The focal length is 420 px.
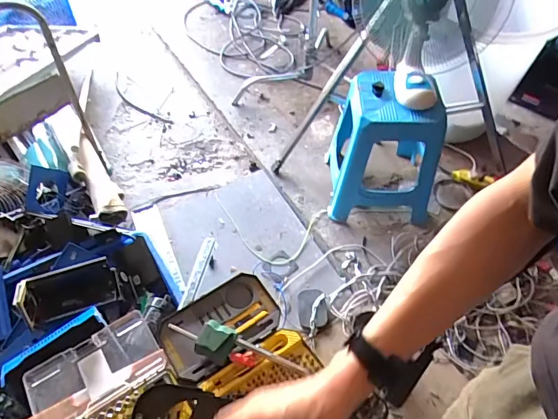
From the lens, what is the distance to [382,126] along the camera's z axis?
4.489 ft

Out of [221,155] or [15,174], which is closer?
[15,174]

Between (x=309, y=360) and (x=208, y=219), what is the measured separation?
116.5 centimetres

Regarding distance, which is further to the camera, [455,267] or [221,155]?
[221,155]

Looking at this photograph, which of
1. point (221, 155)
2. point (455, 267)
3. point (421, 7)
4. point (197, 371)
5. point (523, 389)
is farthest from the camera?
point (221, 155)

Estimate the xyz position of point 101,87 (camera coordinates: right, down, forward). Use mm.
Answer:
(-1107, -758, 2524)

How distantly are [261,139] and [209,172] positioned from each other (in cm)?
29.5

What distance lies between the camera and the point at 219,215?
1745 mm

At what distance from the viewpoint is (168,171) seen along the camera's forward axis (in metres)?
1.989

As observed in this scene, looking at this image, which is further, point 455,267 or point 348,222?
point 348,222

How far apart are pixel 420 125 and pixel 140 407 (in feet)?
3.859

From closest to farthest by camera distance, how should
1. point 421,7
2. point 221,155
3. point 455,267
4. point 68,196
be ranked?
1. point 455,267
2. point 421,7
3. point 68,196
4. point 221,155

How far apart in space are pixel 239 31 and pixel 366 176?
1.514 meters

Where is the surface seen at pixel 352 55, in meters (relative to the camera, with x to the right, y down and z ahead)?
(0.261, -0.548, 1.516)

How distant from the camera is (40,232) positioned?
51.43 inches

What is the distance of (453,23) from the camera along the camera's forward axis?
142.8cm

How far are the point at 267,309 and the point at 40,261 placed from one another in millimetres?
836

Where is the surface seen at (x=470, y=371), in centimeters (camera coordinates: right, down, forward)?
(60.1, 51.1, 136.8)

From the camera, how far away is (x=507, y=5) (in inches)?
49.87

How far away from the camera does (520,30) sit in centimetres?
138.6

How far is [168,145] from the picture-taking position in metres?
2.127

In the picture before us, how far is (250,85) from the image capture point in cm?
218.5

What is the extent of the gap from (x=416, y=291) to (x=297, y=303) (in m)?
1.119
